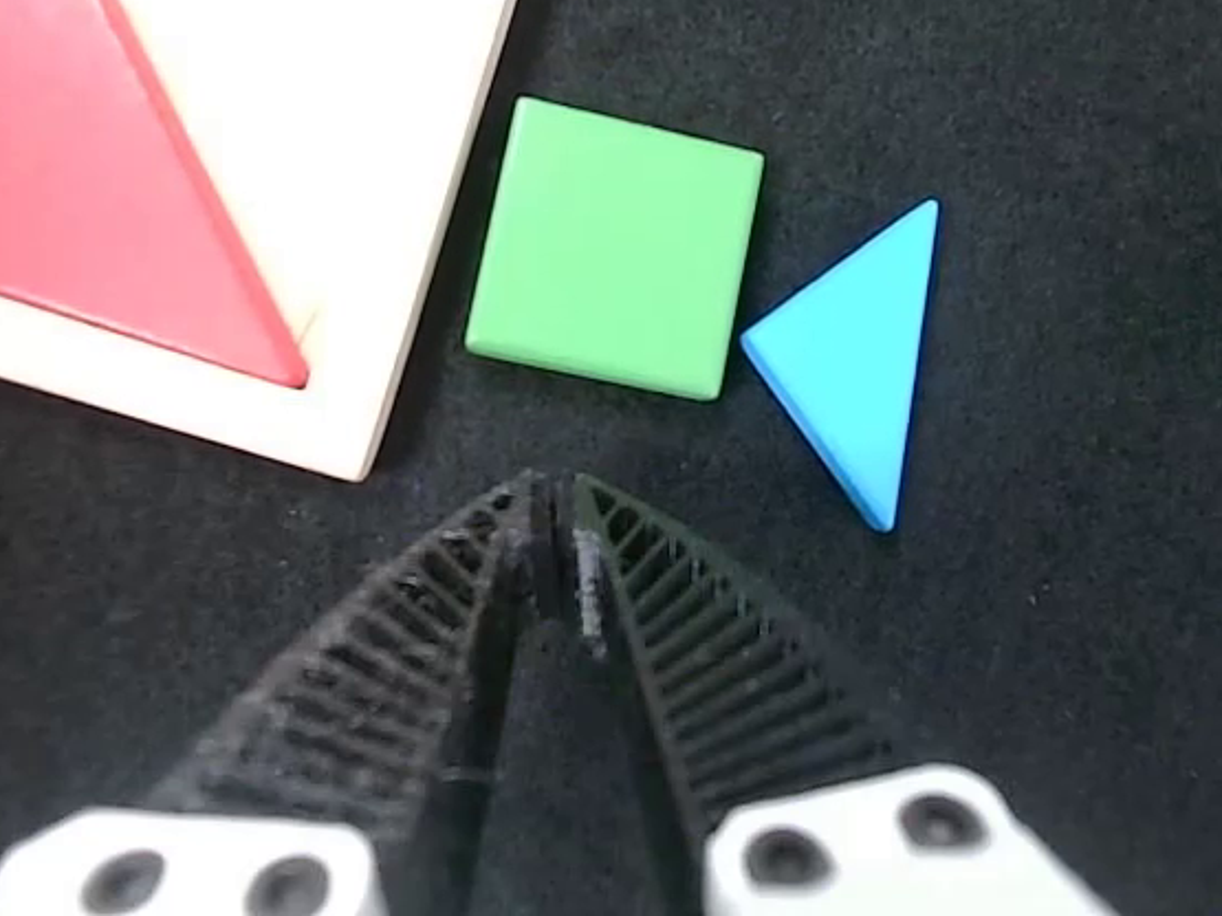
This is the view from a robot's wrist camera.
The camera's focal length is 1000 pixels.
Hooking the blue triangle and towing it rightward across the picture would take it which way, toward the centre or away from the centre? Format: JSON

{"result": "away from the centre"}

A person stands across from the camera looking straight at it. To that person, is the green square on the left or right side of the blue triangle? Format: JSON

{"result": "right"}

